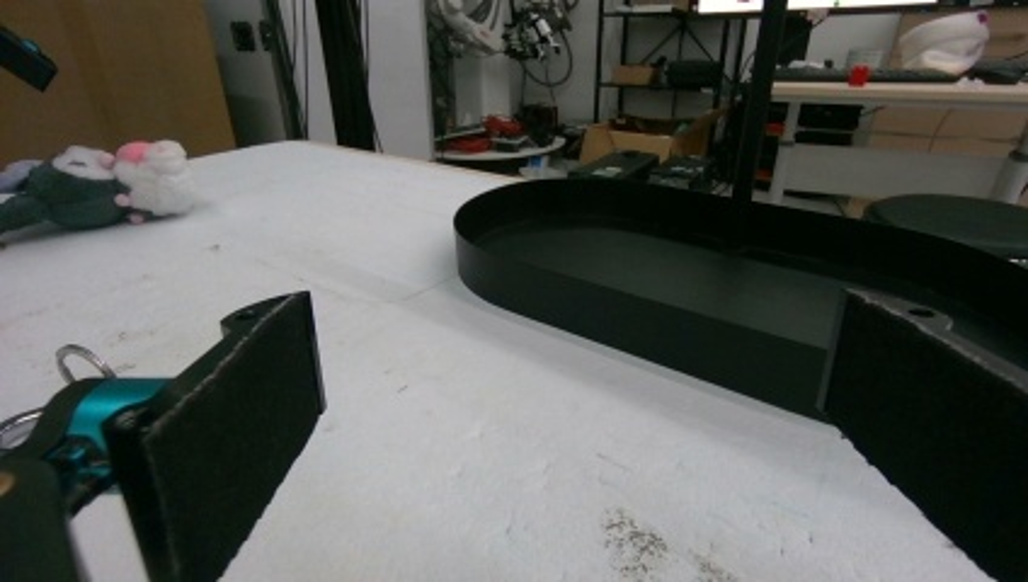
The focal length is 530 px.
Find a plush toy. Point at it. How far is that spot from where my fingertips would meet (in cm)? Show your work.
Where the fingertips would meet: pixel (555, 320), depth ≈ 11.2 cm
Plush toy: pixel (90, 187), depth ≈ 37.5 cm
Ahead = object depth - fingertip depth = 37.5 - 11.2 = 26.3 cm
Right of the fingertips ≈ -31.3 cm
Down from the fingertips ≈ -8.0 cm
Total distance = sqrt(ahead^2 + right^2 + down^2) = sqrt(26.3^2 + (-31.3)^2 + (-8.0)^2) = 41.7 cm
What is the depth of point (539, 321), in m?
0.261
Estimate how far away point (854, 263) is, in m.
0.299
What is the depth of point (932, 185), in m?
1.538
